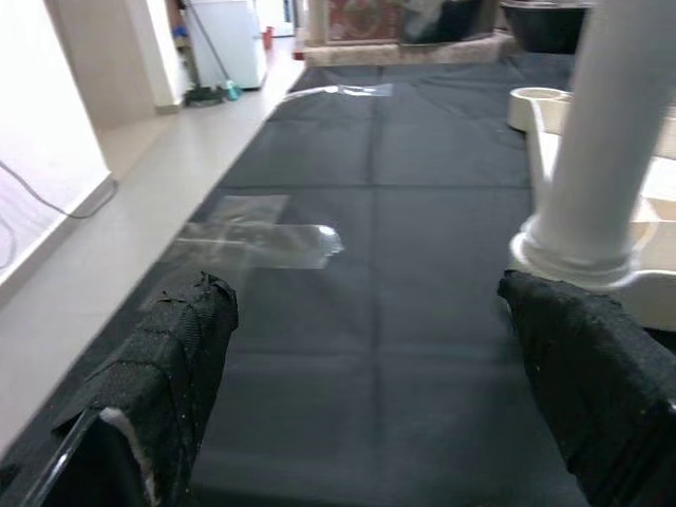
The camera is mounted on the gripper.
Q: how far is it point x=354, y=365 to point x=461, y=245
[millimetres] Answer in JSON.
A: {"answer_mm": 145}
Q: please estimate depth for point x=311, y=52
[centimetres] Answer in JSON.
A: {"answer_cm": 107.8}
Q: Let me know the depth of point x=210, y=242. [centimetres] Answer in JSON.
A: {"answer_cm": 35.4}
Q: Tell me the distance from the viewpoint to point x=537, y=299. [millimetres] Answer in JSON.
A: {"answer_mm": 89}
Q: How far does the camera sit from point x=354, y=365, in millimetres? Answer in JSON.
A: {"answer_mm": 239}
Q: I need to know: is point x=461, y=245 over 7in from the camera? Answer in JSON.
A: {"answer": true}
